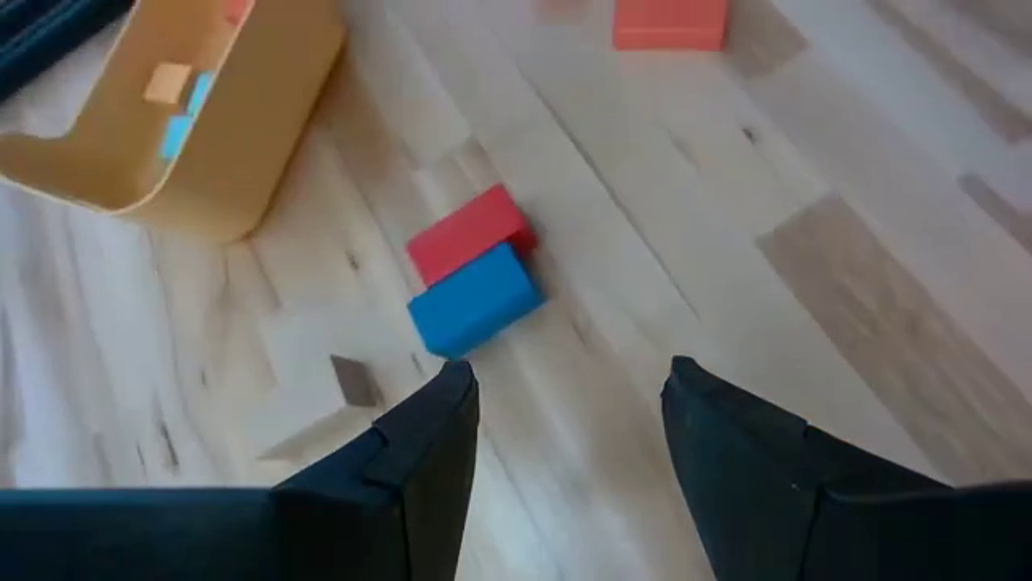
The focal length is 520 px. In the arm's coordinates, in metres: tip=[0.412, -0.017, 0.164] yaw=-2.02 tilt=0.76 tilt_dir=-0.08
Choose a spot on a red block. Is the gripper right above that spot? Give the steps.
Red block: pixel (489, 223)
Spot straight below the gripper: (648, 440)
Gap right in the image ≈ -0.066 m
Gap up in the image ≈ 0.104 m
Image right, in the arm's axes = (cos(yaw), sin(yaw)) = (cos(-2.02), sin(-2.02)) = (-0.434, -0.901)
Image up, in the arm's axes = (-sin(yaw), cos(yaw)) = (0.901, -0.434)
Move = gap right × image right + gap up × image up = -0.066 × (-0.434, -0.901) + 0.104 × (0.901, -0.434) = (0.122, 0.014) m
Goal = tip + move = (0.412, -0.017) + (0.122, 0.014) = (0.534, -0.003) m
Length of the move = √(0.122² + 0.014²) = 0.123 m
Lined up (within 0.02 m)? 0.123 ≥ 0.02, so no
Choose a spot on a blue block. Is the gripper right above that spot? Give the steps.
Blue block: pixel (486, 296)
Spot straight below the gripper: (648, 440)
Gap right in the image ≈ -0.067 m
Gap up in the image ≈ 0.066 m
Image right, in the arm's axes = (cos(yaw), sin(yaw)) = (cos(-2.02), sin(-2.02)) = (-0.434, -0.901)
Image up, in the arm's axes = (-sin(yaw), cos(yaw)) = (0.901, -0.434)
Move = gap right × image right + gap up × image up = -0.067 × (-0.434, -0.901) + 0.066 × (0.901, -0.434) = (0.089, 0.032) m
Goal = tip + move = (0.412, -0.017) + (0.089, 0.032) = (0.501, 0.015) m
Length of the move = √(0.089² + 0.032²) = 0.095 m
Lined up (within 0.02 m)? 0.095 ≥ 0.02, so no
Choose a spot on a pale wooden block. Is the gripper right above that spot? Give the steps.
Pale wooden block: pixel (170, 78)
Spot straight below the gripper: (648, 440)
Gap right in the image ≈ -0.286 m
Gap up in the image ≈ 0.234 m
Image right, in the arm's axes = (cos(yaw), sin(yaw)) = (cos(-2.02), sin(-2.02)) = (-0.434, -0.901)
Image up, in the arm's axes = (-sin(yaw), cos(yaw)) = (0.901, -0.434)
Move = gap right × image right + gap up × image up = -0.286 × (-0.434, -0.901) + 0.234 × (0.901, -0.434) = (0.335, 0.156) m
Goal = tip + move = (0.412, -0.017) + (0.335, 0.156) = (0.747, 0.139) m
Length of the move = √(0.335² + 0.156²) = 0.370 m
Lined up (within 0.02 m)? 0.370 ≥ 0.02, so no
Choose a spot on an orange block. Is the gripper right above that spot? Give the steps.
Orange block: pixel (657, 25)
Spot straight below the gripper: (648, 440)
Gap right in the image ≈ 0.025 m
Gap up in the image ≈ 0.215 m
Image right, in the arm's axes = (cos(yaw), sin(yaw)) = (cos(-2.02), sin(-2.02)) = (-0.434, -0.901)
Image up, in the arm's axes = (-sin(yaw), cos(yaw)) = (0.901, -0.434)
Move = gap right × image right + gap up × image up = 0.025 × (-0.434, -0.901) + 0.215 × (0.901, -0.434) = (0.183, -0.116) m
Goal = tip + move = (0.412, -0.017) + (0.183, -0.116) = (0.595, -0.133) m
Length of the move = √(0.183² + (-0.116)²) = 0.217 m
Lined up (within 0.02 m)? 0.217 ≥ 0.02, so no
